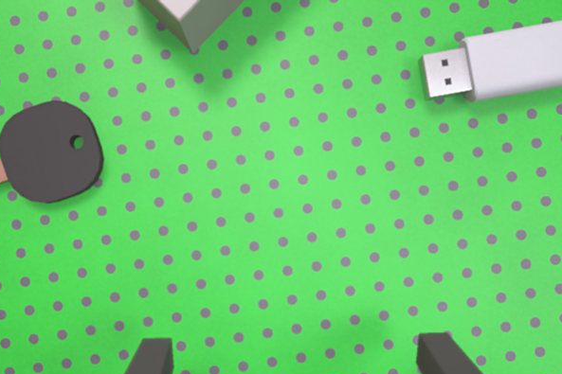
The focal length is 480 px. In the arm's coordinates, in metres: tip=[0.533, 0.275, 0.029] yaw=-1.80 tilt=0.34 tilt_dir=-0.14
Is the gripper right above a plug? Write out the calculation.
Plug: at (496, 64)
Going straight down, the gripper lands at: (291, 335)
Error right in the picture ≈ 0.055 m
Error up in the picture ≈ 0.076 m
Picture right, in the arm's axes = (cos(yaw), sin(yaw)) = (cos(-1.80), sin(-1.80)) = (-0.227, -0.974)
Picture up, in the arm's axes = (-sin(yaw), cos(yaw)) = (0.974, -0.227)
Move = error right × picture right + error up × picture up = 0.055 × (-0.227, -0.974) + 0.076 × (0.974, -0.227) = (0.062, -0.071) m
New position = tip + move = (0.533, 0.275) + (0.062, -0.071) = (0.595, 0.204) m
Distance to move = √(0.062² + (-0.071)²) = 0.094 m
Lined up (within 0.02 m)? 0.094 ≥ 0.02, so no
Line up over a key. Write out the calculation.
Key: at (42, 155)
Going straight down, the gripper lands at: (291, 335)
Error right in the picture ≈ -0.071 m
Error up in the picture ≈ 0.053 m
Picture right, in the arm's axes = (cos(yaw), sin(yaw)) = (cos(-1.80), sin(-1.80)) = (-0.227, -0.974)
Picture up, in the arm's axes = (-sin(yaw), cos(yaw)) = (0.974, -0.227)
Move = error right × picture right + error up × picture up = -0.071 × (-0.227, -0.974) + 0.053 × (0.974, -0.227) = (0.068, 0.057) m
New position = tip + move = (0.533, 0.275) + (0.068, 0.057) = (0.601, 0.332) m
Distance to move = √(0.068² + 0.057²) = 0.089 m
Already lined up (within 0.02 m)? 0.089 ≥ 0.02, so no
